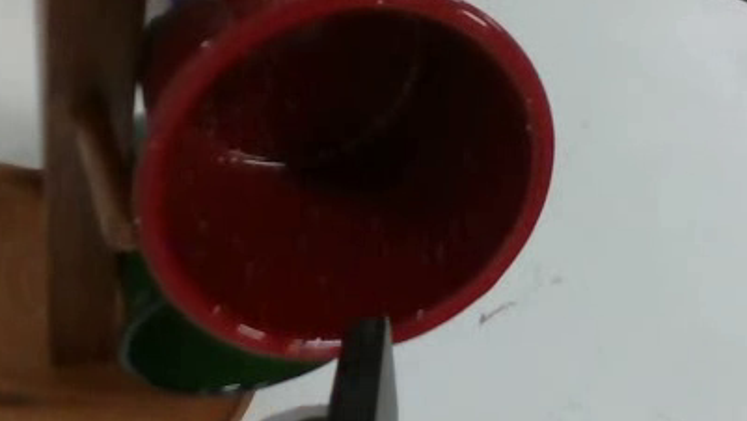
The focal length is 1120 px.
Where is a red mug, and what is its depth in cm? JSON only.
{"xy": [347, 159], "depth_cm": 35.6}
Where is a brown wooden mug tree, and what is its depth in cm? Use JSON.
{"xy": [4, 388], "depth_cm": 43.9}
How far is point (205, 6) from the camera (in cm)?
26.2
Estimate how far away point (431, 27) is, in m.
0.319
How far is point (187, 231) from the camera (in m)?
0.284
